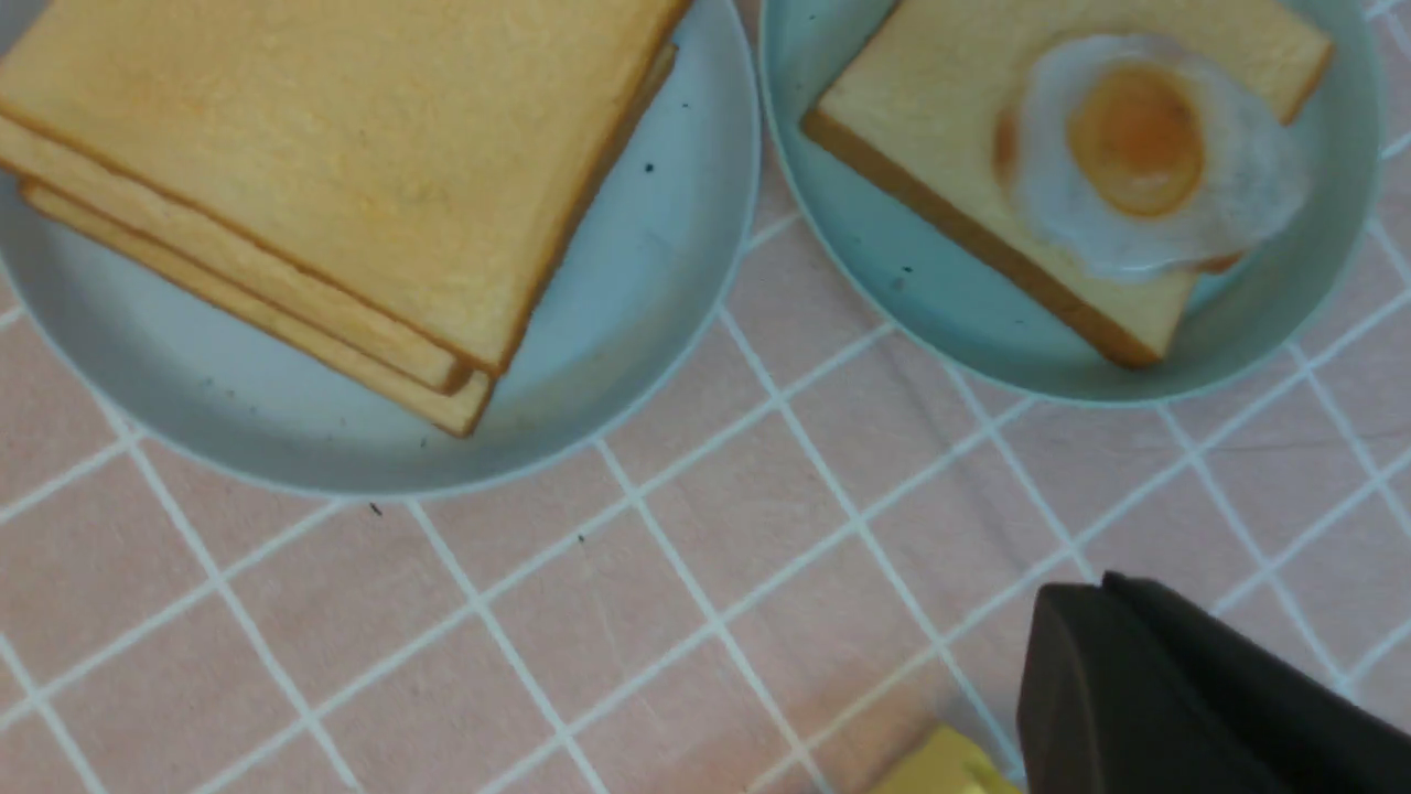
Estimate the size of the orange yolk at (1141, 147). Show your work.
Actual span ≈ 4.2 cm
Opposite edges: (1105, 75), (1173, 211)
Apparent span = √((1173 − 1105)² + (211 − 75)²) = 152 px
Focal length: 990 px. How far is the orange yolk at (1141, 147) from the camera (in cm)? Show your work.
Distance = focal length × actual span ÷ apparent span = 990 × 4.2 ÷ 152 = 27.4 cm
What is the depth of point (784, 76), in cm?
28.4
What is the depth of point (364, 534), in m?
0.26
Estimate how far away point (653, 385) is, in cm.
25.4
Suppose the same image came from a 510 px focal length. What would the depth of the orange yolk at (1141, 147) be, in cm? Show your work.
Distance = focal length × actual span ÷ apparent span = 510 × 4.2 ÷ 152 = 14.1 cm
